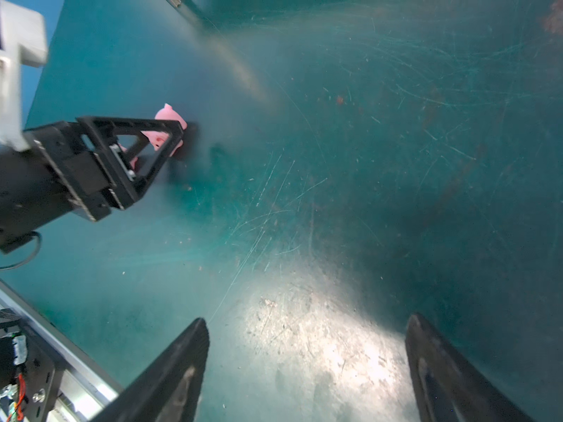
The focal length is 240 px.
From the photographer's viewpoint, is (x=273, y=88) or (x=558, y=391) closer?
(x=558, y=391)

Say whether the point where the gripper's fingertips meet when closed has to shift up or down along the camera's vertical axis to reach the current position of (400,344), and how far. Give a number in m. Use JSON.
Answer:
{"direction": "down", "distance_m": 0.033}

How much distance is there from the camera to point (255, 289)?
20.3 cm

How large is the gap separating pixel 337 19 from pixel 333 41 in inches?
0.78

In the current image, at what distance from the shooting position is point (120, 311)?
285mm

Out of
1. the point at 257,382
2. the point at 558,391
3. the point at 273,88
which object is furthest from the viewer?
the point at 273,88

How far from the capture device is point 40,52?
0.173 m

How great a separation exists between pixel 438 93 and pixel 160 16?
382mm

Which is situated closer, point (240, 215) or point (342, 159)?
point (342, 159)

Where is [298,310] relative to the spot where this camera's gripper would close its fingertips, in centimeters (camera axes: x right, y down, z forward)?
(0.6, 2.6, 8.5)

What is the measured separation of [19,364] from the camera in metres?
0.342

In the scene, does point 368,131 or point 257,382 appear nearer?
point 368,131

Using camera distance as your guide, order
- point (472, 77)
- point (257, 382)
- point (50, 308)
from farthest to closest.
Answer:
point (50, 308) → point (257, 382) → point (472, 77)

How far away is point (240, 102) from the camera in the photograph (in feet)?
0.782

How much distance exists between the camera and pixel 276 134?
212 millimetres

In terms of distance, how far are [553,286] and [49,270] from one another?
1.775 feet

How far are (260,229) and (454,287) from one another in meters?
0.143

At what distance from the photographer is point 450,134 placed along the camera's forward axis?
0.471ft

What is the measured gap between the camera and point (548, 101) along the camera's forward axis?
0.120 meters

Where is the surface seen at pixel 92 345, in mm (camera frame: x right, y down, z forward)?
(-213, 142, 300)

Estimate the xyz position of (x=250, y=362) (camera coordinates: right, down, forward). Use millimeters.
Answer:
(-23, 111, 197)

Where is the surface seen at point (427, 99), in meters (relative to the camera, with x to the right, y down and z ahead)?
(0.102, -0.073, 0.153)

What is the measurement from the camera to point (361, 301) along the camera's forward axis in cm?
16.1

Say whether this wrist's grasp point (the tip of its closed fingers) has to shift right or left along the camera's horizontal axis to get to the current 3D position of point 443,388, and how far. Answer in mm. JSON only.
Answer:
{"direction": "right", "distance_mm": 44}

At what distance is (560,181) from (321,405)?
0.192 m

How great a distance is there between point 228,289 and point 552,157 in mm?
238

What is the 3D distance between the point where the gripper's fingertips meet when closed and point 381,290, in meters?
0.083
